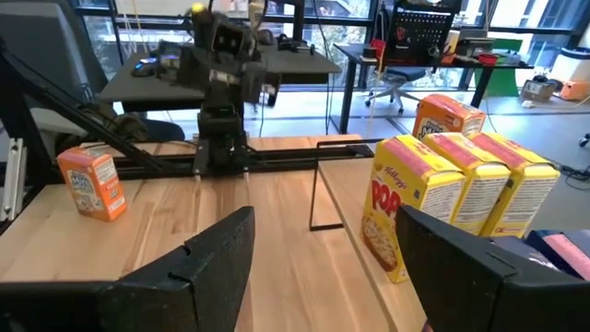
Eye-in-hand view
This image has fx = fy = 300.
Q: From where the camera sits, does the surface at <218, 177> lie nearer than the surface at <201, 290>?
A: No
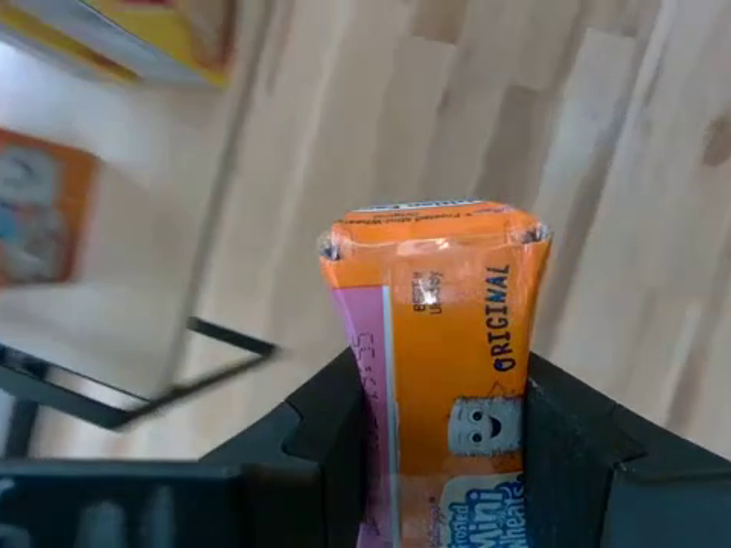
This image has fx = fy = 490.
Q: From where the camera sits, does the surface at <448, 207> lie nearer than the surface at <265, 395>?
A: Yes
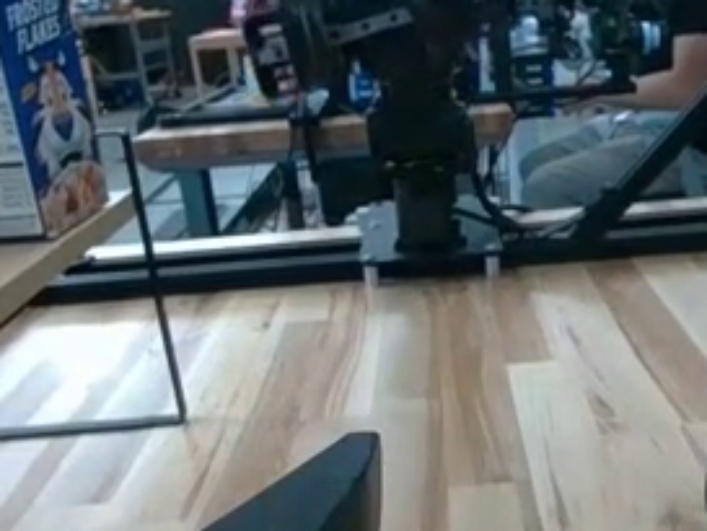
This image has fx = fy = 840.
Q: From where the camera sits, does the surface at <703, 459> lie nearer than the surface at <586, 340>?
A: Yes
